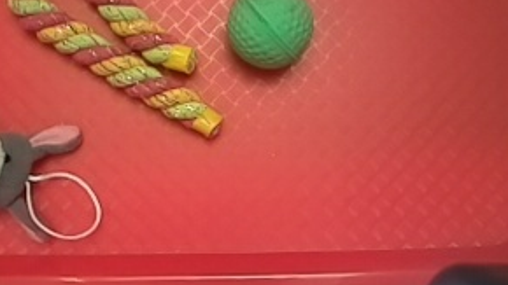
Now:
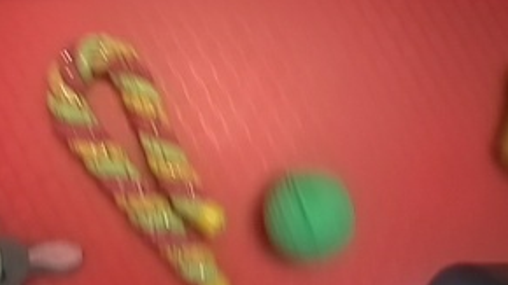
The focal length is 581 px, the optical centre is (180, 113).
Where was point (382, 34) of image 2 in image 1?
out of view
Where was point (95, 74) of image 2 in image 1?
out of view
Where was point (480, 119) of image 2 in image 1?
out of view
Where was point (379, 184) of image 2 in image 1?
out of view
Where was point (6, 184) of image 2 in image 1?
out of view
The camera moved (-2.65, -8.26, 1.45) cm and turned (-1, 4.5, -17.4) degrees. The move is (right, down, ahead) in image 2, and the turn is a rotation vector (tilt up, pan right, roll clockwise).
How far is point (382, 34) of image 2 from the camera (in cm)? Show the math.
In image 1: out of view, so can't triangulate
Depth: about 29.5 cm
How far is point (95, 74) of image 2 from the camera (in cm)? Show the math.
In image 1: out of view, so can't triangulate
Depth: about 27.0 cm
